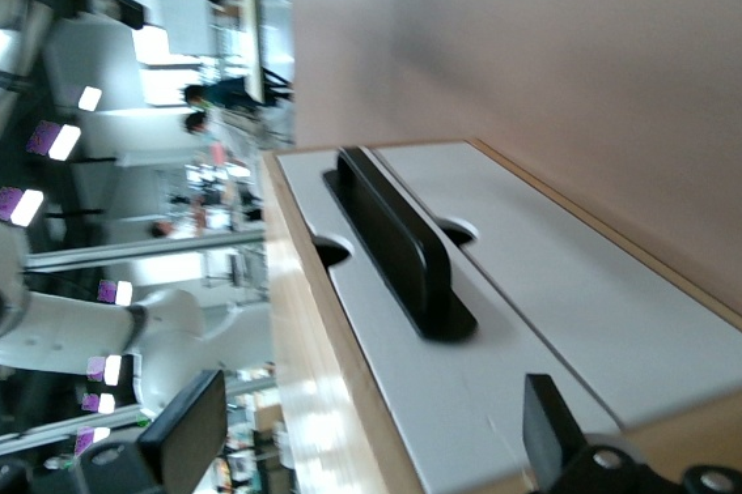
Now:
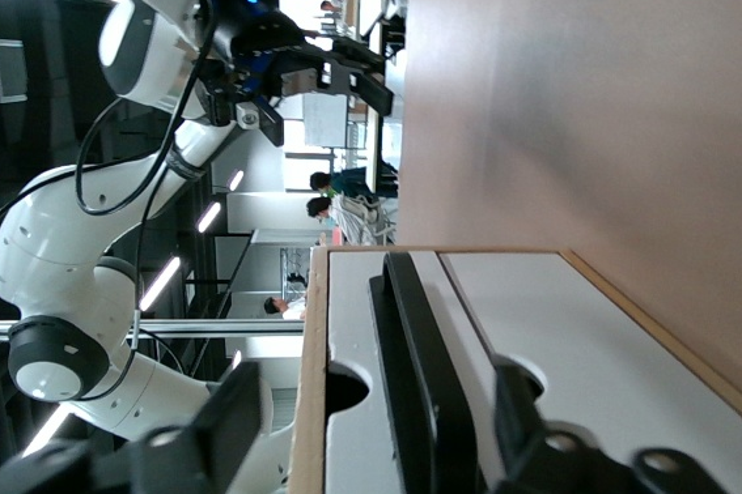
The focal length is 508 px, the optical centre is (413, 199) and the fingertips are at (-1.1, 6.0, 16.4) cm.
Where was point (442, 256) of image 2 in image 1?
[374, 150]
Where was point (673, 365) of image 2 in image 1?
[559, 211]
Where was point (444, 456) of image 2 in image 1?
[431, 276]
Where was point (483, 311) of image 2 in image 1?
[418, 189]
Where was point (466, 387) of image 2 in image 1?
[435, 232]
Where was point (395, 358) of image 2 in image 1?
[365, 228]
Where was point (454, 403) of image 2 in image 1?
[432, 241]
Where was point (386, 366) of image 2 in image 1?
[361, 233]
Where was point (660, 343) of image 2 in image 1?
[550, 198]
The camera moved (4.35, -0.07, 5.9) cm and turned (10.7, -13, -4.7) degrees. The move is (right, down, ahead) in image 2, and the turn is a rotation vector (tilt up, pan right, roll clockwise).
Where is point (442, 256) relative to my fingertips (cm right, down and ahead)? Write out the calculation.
Same point in image 1: (374, 150)
Lens distortion: small
With the camera's turn undone = (374, 150) rotated by (-10.7, 13, 4.7) degrees = (490, 247)
Parallax in x = 490 - 442 = 48 px
Pixels from centre = 490 - 413 = 77 px
Depth = (focal length · move right - pixels from centre · move ahead) / parallax = (508 · 4.35 - 77 · 5.9) / 48 = (2209.8 - 454.3) / 48 = 1755.5 / 48 = 36.6 cm
Right of the camera = (x - centre x) · depth / focal length = (442 - 413) · 36.6 / 508 = 2.1 cm
Down from the camera = (y - centre y) · depth / focal length = (256 - 199) · 36.6 / 508 = 4.1 cm
Offset = (right, down, depth) - fingertips = (2.1, 4.1, 36.6) - (-1.1, 6.0, 16.4) = (3.2, -1.9, 20.2) cm
Would closing now pinch that exact spot? no
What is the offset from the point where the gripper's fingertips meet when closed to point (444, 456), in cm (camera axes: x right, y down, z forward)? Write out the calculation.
Same point in image 1: (431, 276)
Lens distortion: small
With the camera's turn undone = (431, 276) rotated by (-10.7, 13, 4.7) degrees = (542, 388)
Parallax in x = 542 - 444 = 98 px
Pixels from centre = 542 - 413 = 129 px
Depth = (focal length · move right - pixels from centre · move ahead) / parallax = (508 · 4.35 - 129 · 5.9) / 98 = (2209.8 - 761.1) / 98 = 1448.7 / 98 = 14.8 cm
Right of the camera = (x - centre x) · depth / focal length = (444 - 413) · 14.8 / 508 = 0.9 cm
Down from the camera = (y - centre y) · depth / focal length = (456 - 199) · 14.8 / 508 = 7.5 cm
Offset = (right, down, depth) - fingertips = (0.9, 7.5, 14.8) - (-1.1, 6.0, 16.4) = (2.0, 1.5, -1.6) cm
Would closing now pinch that exact spot? maybe
